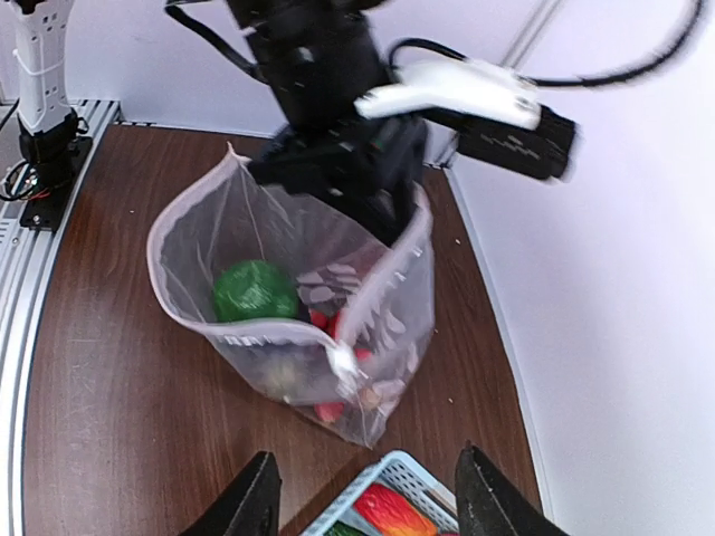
The gripper-frame vertical offset from the gripper line to the light blue basket @ x=398, y=471 comes out to 0.277 metres down.
The left/right displacement of the light blue basket @ x=398, y=471 relative to the tool tip is 0.037 metres right.
Depth-wise, along the approach, the light blue basket @ x=398, y=471 lies in front of the fingers by 0.194 metres.
